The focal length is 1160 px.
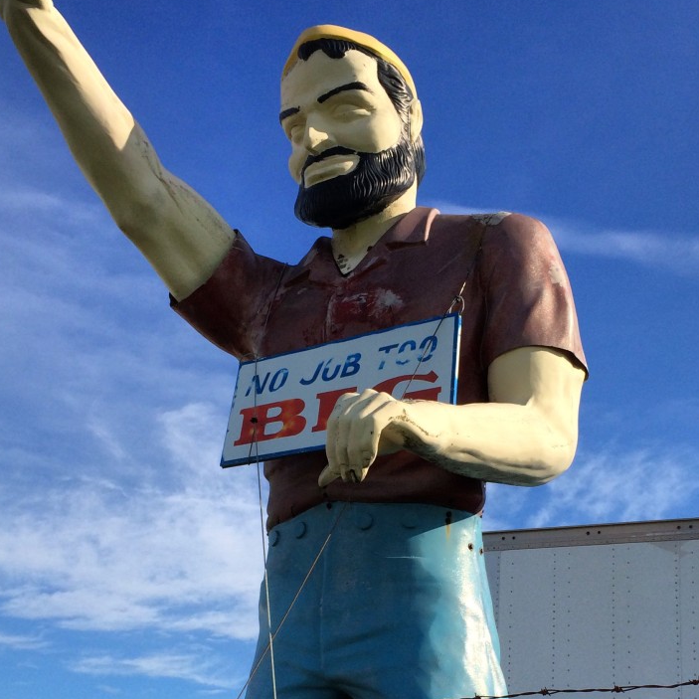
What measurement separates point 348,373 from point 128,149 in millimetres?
1016

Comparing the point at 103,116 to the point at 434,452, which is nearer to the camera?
the point at 434,452

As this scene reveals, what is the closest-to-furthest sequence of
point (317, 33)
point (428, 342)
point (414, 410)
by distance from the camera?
point (414, 410)
point (428, 342)
point (317, 33)

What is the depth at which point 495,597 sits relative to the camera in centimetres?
783

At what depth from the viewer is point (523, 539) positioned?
7868 millimetres

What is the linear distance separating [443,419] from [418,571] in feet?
1.68

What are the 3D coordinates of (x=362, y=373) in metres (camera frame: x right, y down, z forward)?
(0.04, 0.07, 3.30)

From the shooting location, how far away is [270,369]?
352 cm

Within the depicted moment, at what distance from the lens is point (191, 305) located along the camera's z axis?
3.74 m

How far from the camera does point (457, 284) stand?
3409 millimetres

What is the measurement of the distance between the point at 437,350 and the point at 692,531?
476 cm

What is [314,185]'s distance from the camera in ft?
12.1

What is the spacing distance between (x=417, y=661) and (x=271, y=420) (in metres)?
0.85

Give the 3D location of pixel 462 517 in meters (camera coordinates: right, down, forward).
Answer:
(0.32, 0.47, 3.21)

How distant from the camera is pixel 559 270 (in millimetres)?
3425

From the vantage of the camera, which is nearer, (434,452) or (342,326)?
(434,452)

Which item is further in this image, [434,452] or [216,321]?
[216,321]

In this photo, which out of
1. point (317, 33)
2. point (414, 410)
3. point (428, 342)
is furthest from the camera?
point (317, 33)

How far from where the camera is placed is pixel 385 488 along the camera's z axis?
3.16m

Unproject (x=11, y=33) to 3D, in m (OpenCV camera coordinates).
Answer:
(-1.05, -0.98, 3.59)

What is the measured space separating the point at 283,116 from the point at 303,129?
0.34 ft

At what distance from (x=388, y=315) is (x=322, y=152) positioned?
2.06 ft

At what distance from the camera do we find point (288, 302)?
3.69 meters
